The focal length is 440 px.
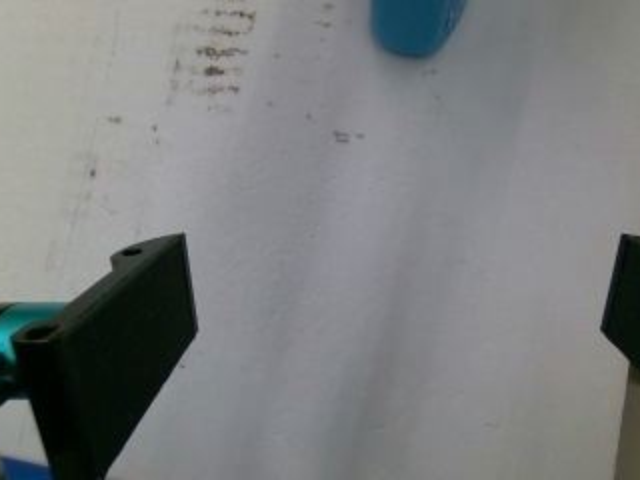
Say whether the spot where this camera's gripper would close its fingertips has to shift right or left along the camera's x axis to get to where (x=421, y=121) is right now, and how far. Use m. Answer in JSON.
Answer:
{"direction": "right", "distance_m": 0.033}

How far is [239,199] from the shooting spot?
0.235 meters

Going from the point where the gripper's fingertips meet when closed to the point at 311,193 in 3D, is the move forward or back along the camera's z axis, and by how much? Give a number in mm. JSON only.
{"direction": "forward", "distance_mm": 118}

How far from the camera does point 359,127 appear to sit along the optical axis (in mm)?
230

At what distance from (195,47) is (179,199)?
0.281 feet

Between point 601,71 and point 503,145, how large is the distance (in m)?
0.066

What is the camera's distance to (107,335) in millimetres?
67

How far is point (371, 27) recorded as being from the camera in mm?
224

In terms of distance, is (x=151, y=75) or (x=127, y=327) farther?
(x=151, y=75)

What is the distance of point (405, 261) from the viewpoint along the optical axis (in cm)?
22.0

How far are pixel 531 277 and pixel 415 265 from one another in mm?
59

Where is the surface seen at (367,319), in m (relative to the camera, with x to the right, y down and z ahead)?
(0.024, 0.040, 0.219)

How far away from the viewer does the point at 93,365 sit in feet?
0.211

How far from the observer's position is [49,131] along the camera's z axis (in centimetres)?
25.3

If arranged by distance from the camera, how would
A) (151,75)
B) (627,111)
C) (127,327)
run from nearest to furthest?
1. (127,327)
2. (627,111)
3. (151,75)

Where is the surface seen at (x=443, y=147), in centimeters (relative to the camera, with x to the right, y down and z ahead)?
(6.5, -4.9, 22.3)

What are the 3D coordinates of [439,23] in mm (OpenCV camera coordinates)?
(57, -103, 201)

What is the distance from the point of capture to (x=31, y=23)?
0.262m

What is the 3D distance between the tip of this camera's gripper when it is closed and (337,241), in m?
0.114

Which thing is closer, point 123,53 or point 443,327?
point 443,327

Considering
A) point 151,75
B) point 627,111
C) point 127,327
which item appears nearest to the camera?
point 127,327

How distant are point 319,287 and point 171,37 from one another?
0.532ft

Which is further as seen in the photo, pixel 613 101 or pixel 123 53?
pixel 123 53

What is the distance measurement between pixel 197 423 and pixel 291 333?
66 millimetres

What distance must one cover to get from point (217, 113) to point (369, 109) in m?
0.082

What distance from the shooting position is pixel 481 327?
0.211m

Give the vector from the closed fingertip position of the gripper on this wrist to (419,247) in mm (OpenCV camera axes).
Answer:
(31, -4, 107)
